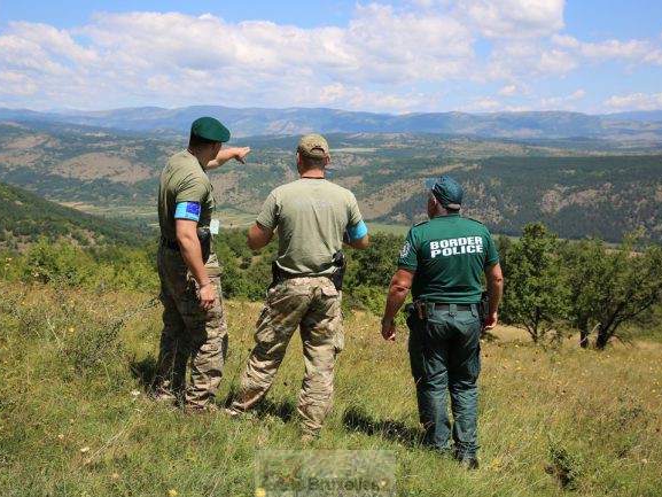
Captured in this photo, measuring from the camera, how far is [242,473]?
299 centimetres

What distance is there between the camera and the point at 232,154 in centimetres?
476

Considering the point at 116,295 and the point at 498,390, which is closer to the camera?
the point at 498,390

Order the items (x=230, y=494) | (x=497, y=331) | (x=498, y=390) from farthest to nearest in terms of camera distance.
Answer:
(x=497, y=331) → (x=498, y=390) → (x=230, y=494)

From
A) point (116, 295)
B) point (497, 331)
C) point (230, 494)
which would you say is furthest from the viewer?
point (497, 331)

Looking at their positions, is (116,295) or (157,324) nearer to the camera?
(157,324)

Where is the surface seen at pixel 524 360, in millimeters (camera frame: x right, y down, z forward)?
(3837, 2226, 9908)

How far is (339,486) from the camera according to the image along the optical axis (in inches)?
118

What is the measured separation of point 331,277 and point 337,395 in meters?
1.54

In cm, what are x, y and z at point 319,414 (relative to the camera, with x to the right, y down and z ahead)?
(-9, 131, 393)

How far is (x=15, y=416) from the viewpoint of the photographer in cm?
324

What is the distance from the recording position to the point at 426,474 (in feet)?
10.9

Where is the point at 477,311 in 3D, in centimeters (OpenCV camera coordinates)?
(119, 51, 406)

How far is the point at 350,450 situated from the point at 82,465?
1778 mm

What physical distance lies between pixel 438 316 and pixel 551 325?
30165mm

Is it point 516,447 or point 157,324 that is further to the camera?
point 157,324

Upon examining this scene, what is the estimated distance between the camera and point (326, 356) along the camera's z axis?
4.03 metres

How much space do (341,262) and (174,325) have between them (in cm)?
161

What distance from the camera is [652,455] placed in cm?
453

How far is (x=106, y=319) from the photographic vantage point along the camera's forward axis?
5221 mm

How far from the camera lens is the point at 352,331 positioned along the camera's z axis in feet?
29.5

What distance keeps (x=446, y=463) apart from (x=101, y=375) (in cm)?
303

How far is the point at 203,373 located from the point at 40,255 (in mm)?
40253
